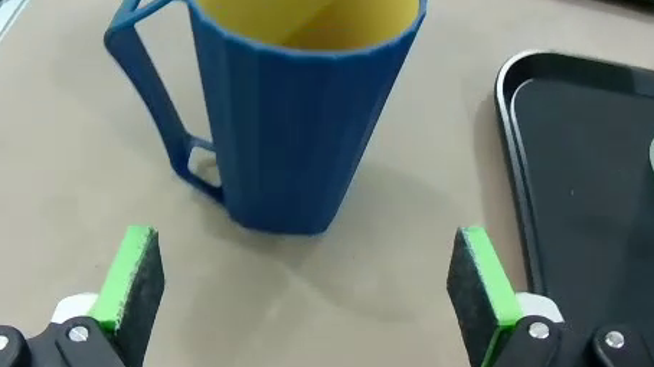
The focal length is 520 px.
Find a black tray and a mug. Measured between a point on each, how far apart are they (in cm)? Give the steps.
Black tray: at (614, 251), depth ≈ 24.1 cm
Mug: at (306, 13), depth ≈ 21.4 cm
Difference across the image ≈ 20.2 cm
Depth difference = 24.1 - 21.4 = 2.7 cm
Total distance = √(difference across the image² + depth difference²) = √(20.2² + 2.7²) = 20.4 cm
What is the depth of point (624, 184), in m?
0.272
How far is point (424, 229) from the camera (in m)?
0.244
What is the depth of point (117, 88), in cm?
28.5
